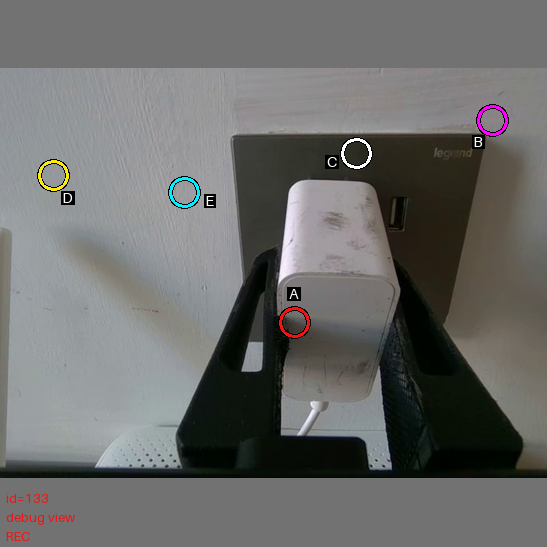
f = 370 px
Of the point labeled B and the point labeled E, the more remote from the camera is the point labeled E.
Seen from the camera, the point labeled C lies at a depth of 12.3 cm.
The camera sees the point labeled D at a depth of 14.9 cm.
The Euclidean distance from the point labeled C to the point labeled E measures 6.6 cm.
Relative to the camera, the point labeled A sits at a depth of 9.5 cm.
